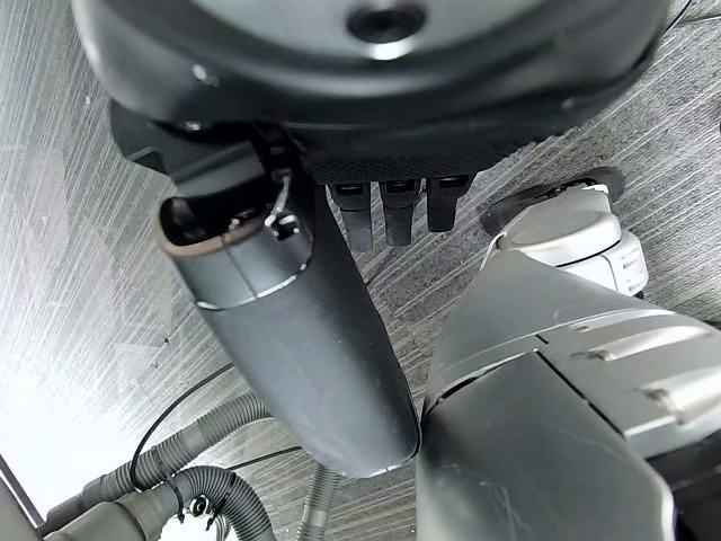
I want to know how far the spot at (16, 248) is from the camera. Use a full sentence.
The estimated depth of the spot at (16, 248) from the camera is 1.282 meters.
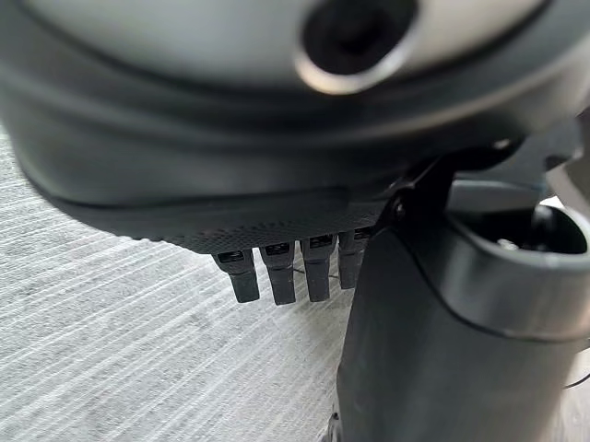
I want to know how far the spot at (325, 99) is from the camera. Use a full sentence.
The estimated depth of the spot at (325, 99) from the camera is 0.050 meters.
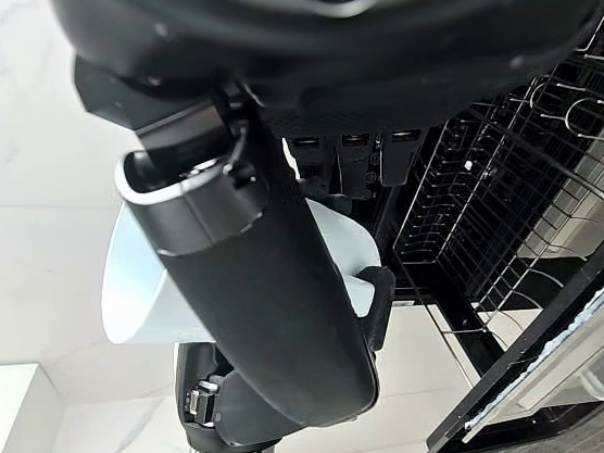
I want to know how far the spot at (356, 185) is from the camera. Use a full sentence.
The estimated depth of the spot at (356, 185) from the camera is 0.152 meters.
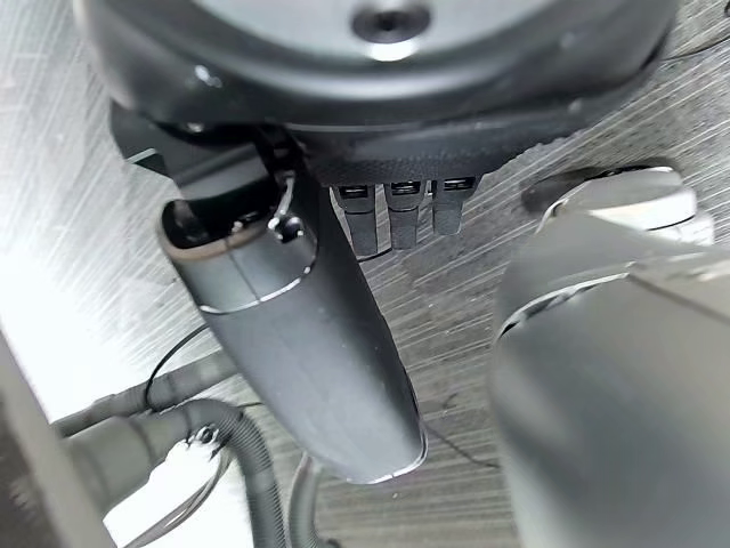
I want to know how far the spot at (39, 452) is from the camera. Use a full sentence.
The estimated depth of the spot at (39, 452) from the camera is 0.232 meters.
